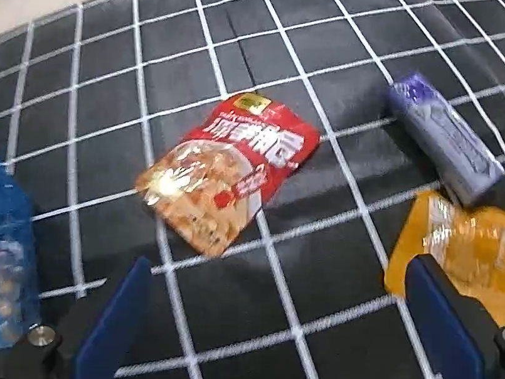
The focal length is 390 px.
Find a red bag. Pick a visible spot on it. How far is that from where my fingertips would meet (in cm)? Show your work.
Where the fingertips would meet: pixel (275, 251), depth: about 13.1 cm
Red bag: pixel (226, 169), depth: about 19.6 cm
Ahead = object depth - fingertip depth = 19.6 - 13.1 = 6.5 cm
Right of the fingertips: about -2.5 cm
Down from the fingertips: about -2.6 cm
Straight-line distance = sqrt(ahead^2 + right^2 + down^2) = sqrt(6.5^2 + (-2.5)^2 + (-2.6)^2) = 7.4 cm
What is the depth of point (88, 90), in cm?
24.0
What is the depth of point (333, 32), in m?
0.258
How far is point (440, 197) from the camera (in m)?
0.190
